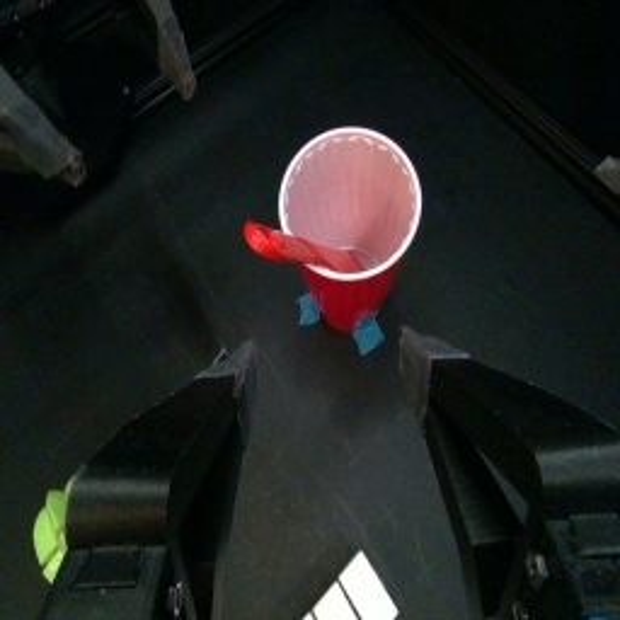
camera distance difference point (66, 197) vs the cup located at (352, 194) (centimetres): 11.0
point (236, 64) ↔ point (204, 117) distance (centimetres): 8.3
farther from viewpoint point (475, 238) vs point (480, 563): point (475, 238)
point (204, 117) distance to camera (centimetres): 47.0
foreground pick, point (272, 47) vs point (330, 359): point (330, 359)
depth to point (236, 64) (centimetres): 50.6
